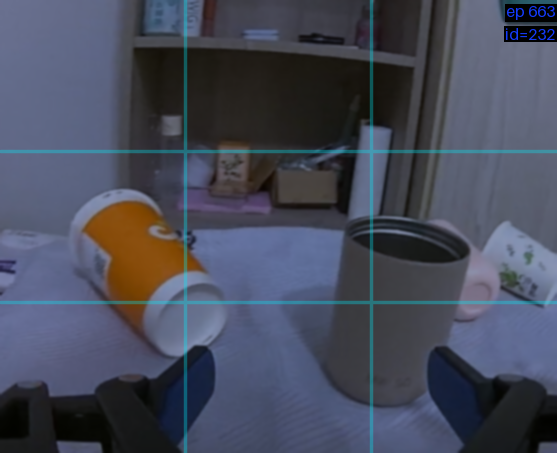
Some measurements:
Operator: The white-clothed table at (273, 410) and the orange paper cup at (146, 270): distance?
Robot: 12.3 centimetres
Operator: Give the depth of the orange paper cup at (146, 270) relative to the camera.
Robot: 29.9 centimetres
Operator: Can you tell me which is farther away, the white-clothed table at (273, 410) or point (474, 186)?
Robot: point (474, 186)
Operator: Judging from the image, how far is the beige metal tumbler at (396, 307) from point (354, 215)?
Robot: 63.3 centimetres
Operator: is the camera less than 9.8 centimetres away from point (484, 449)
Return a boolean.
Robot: true
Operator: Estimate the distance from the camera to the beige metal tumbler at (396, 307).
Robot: 24.3 centimetres
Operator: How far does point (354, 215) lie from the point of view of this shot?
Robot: 86.7 centimetres
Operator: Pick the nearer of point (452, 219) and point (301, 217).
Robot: point (452, 219)
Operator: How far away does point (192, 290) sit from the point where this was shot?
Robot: 29.1 centimetres
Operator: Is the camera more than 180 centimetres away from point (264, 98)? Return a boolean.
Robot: false
